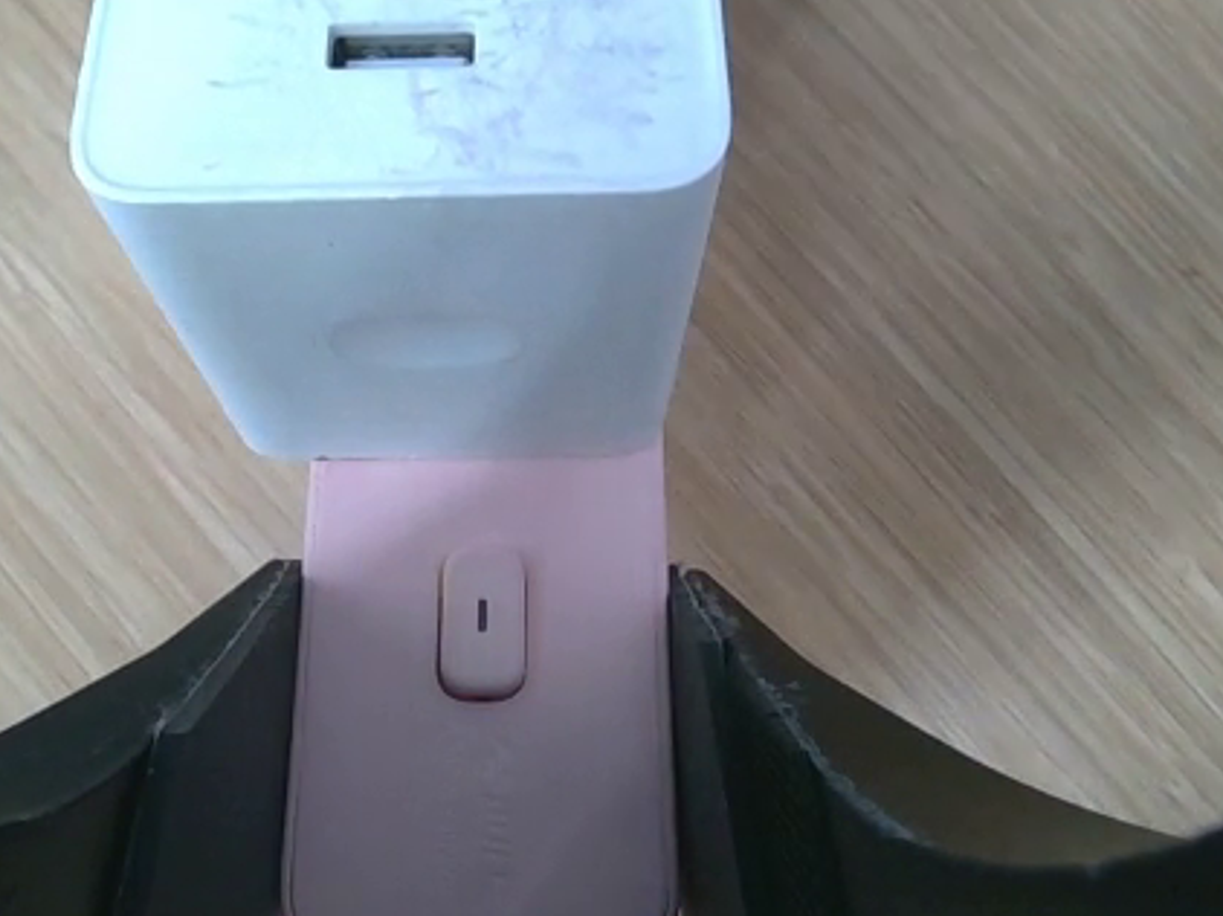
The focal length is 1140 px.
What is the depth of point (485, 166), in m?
0.088
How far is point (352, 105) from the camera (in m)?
0.091
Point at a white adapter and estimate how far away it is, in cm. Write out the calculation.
Position in the image: (401, 149)
Opposite edges: (79, 178), (717, 178)
Span in pixels = 717 − 79 = 638 px
True span ≈ 5.0 cm
Depth = focal length × true span / span in pixels = 1140 × 5.0 / 638 = 8.9 cm
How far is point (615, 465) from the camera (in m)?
0.135
